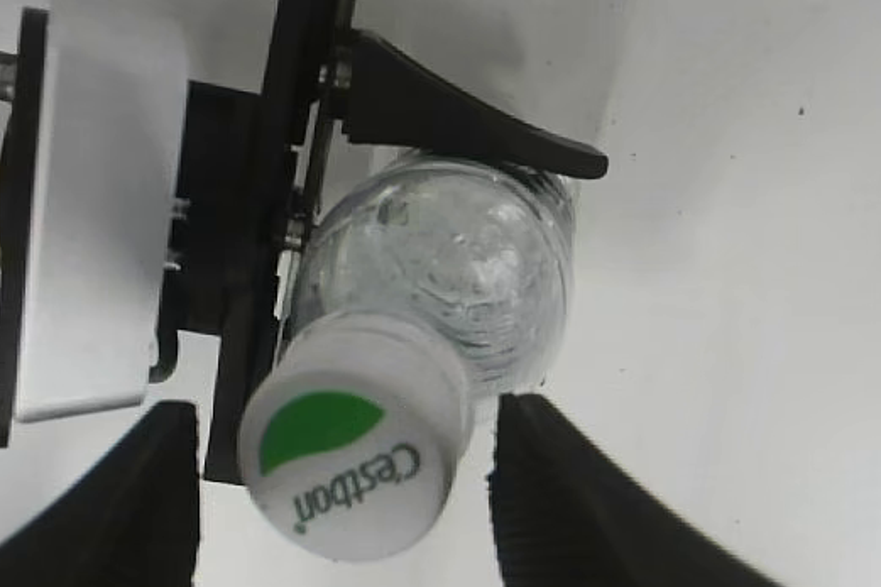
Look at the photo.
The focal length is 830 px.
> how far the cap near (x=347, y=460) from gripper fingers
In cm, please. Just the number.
0.1
